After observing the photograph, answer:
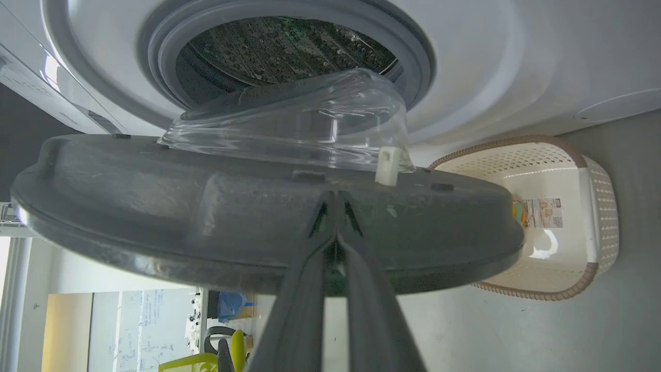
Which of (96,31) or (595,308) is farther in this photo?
(595,308)

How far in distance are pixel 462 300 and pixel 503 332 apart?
4.35 inches

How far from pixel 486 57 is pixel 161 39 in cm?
29.3

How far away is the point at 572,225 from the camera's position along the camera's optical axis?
419 millimetres

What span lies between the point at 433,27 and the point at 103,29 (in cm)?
27.6

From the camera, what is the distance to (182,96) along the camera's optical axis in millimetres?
321

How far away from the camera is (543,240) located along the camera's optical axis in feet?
1.50

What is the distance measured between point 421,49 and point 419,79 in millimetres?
50

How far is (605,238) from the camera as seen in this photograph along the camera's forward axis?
0.956 feet

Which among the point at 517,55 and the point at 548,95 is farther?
the point at 548,95

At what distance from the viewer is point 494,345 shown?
54.0 centimetres

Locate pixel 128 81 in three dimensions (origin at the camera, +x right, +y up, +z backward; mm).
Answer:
(-233, 117, -289)

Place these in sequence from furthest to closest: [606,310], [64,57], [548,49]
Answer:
[606,310] → [64,57] → [548,49]

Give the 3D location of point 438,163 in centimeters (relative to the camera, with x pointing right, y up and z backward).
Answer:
(22.7, 3.9, -52.4)

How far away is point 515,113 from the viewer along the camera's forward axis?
1.029ft

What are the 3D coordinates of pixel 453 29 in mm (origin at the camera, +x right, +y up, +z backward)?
(101, 124, -203)

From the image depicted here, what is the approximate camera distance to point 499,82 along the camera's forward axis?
261 millimetres

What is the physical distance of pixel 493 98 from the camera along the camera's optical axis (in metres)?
0.29

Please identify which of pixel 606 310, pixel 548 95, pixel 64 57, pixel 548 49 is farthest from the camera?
pixel 606 310

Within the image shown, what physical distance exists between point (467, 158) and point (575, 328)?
1.134ft

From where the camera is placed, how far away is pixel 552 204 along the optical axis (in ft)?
1.46

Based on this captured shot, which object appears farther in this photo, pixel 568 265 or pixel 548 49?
pixel 568 265
